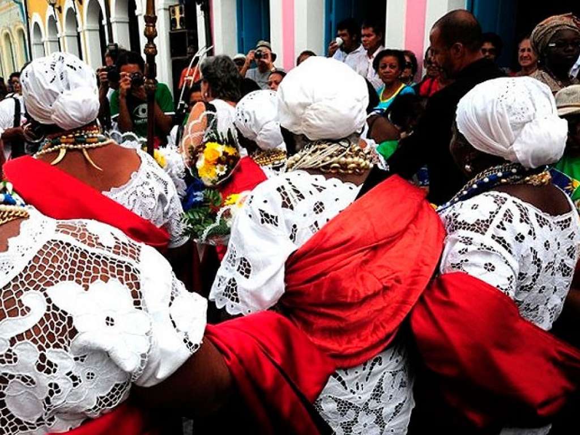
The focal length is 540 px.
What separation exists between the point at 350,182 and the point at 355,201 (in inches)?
4.8

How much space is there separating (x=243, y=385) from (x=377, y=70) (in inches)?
182

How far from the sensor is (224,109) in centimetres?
371

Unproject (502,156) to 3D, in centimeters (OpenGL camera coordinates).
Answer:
(64, 18, -161)

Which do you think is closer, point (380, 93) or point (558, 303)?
point (558, 303)

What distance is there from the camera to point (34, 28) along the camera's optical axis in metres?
21.7

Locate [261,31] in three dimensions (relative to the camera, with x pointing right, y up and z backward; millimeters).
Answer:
(-568, 3698, -10664)

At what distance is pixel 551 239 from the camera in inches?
61.6

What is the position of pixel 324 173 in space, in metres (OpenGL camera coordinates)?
(0.11, 0.13, -1.62)

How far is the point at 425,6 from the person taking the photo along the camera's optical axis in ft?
20.0

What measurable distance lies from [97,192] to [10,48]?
27505mm

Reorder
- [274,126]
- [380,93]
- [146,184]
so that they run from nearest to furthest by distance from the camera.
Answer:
[146,184]
[274,126]
[380,93]

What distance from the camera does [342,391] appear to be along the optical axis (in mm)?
1550

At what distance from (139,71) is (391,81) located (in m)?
2.31

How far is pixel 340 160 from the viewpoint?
5.32ft

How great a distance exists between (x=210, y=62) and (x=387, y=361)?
3.12 metres

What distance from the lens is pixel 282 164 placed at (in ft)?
9.14

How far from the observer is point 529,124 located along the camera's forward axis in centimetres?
153

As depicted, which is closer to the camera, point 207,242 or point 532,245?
point 532,245

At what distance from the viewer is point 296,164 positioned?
165cm

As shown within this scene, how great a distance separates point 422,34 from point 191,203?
450 cm

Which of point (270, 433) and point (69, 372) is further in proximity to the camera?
point (270, 433)

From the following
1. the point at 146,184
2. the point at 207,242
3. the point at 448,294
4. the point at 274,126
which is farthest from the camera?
the point at 274,126
